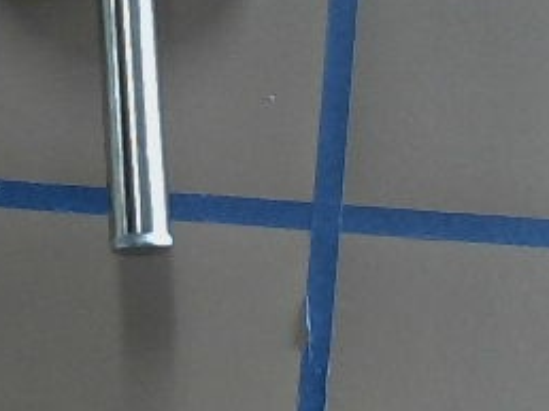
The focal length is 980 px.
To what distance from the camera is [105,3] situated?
30.9 centimetres

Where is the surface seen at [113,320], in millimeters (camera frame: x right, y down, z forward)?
(-57, 41, 344)

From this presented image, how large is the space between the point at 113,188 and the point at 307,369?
0.099 metres

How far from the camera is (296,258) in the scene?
0.348 meters

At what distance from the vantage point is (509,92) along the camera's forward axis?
0.355 meters

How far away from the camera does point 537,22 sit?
1.172ft

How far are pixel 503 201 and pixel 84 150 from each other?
0.489ft

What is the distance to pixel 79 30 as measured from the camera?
353 mm

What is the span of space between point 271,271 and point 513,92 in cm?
10.6

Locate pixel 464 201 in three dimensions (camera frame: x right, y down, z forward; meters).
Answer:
(0.067, -0.001, 0.351)

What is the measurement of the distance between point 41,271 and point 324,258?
100 millimetres

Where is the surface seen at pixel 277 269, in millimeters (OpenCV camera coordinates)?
(1, 23, 347)

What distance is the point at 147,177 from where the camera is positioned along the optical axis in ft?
0.966

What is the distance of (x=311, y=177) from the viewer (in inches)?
13.78

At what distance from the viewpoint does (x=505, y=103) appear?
13.96 inches

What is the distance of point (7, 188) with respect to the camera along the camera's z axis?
34.7 cm

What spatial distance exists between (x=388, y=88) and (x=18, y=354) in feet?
0.530

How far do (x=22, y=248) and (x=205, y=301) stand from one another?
0.068 m
